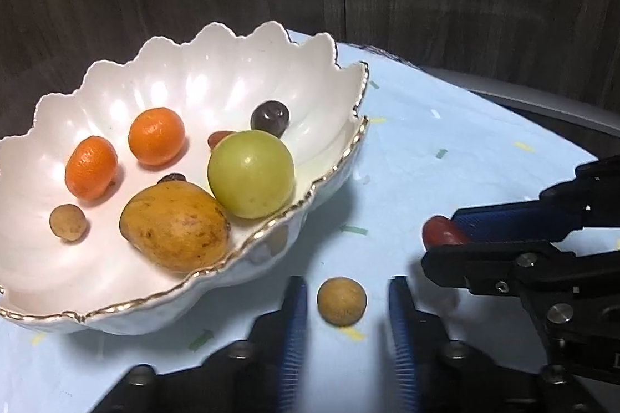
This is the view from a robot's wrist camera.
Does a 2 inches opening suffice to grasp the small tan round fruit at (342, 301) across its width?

Yes.

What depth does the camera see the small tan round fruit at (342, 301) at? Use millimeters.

146

